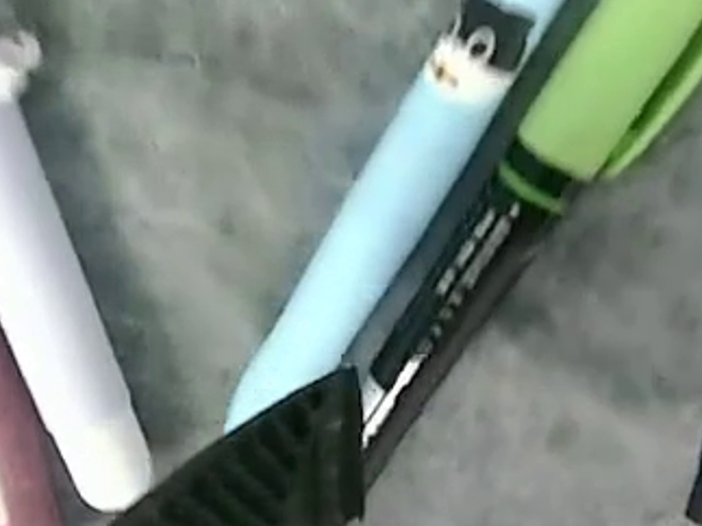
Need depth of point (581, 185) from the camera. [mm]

That's 126 mm.

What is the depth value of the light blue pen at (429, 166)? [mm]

Looks like 126 mm.

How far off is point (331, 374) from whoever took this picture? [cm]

Its depth is about 13.2 cm.

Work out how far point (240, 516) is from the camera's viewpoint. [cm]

Depth: 10.4 cm.

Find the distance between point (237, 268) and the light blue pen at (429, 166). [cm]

About 3.3 cm, straight-line.

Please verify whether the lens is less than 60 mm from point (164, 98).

No.

